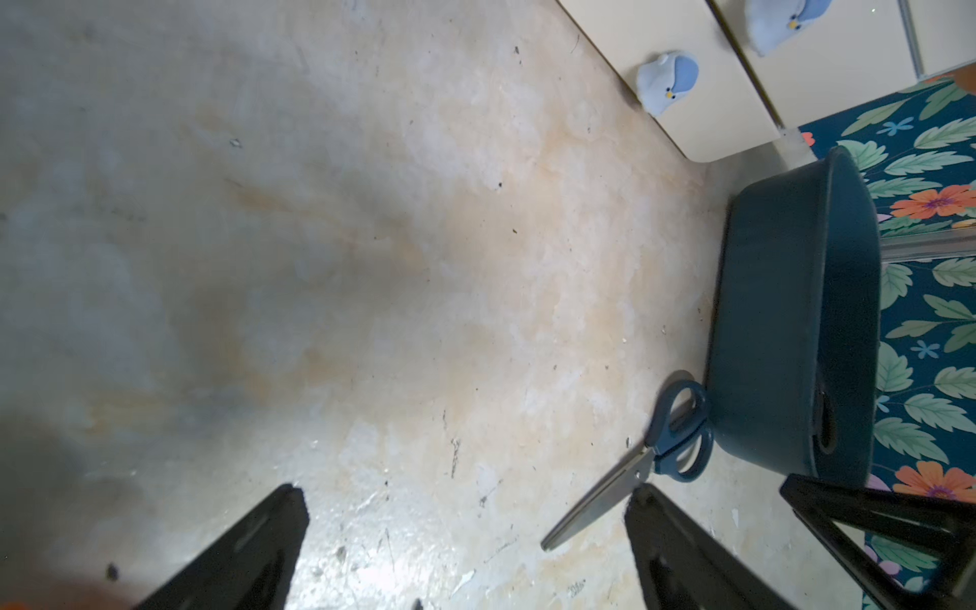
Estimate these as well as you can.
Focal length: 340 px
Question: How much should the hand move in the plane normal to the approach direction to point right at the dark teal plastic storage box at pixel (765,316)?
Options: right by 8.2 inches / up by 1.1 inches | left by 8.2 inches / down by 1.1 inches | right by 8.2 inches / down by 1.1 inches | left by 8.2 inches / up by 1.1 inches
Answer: right by 8.2 inches / down by 1.1 inches

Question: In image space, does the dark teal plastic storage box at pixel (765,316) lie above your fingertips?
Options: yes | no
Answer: yes

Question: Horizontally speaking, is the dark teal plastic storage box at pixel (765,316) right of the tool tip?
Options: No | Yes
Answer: Yes

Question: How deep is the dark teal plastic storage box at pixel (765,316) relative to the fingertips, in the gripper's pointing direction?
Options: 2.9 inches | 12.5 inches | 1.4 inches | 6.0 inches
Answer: 6.0 inches

